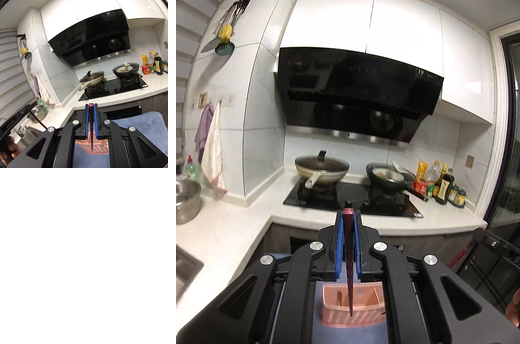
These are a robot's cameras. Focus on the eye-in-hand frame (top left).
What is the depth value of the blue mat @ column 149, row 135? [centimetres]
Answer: ~24.8 cm
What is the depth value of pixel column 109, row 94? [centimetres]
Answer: ~73.9 cm
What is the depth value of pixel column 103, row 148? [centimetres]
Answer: ~26.7 cm
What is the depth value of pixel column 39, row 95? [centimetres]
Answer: ~94.7 cm
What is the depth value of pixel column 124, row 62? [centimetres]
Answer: ~77.7 cm
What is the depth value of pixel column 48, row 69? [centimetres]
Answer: ~80.5 cm
